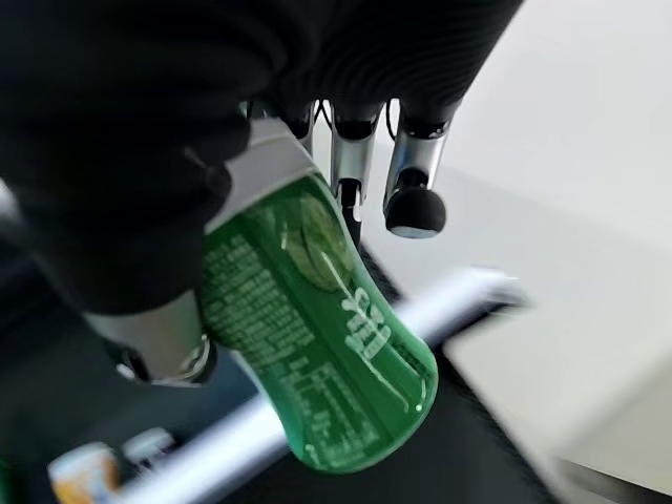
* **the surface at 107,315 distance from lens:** 7 centimeters
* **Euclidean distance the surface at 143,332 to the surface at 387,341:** 6 centimeters
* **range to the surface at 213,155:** 6 centimeters
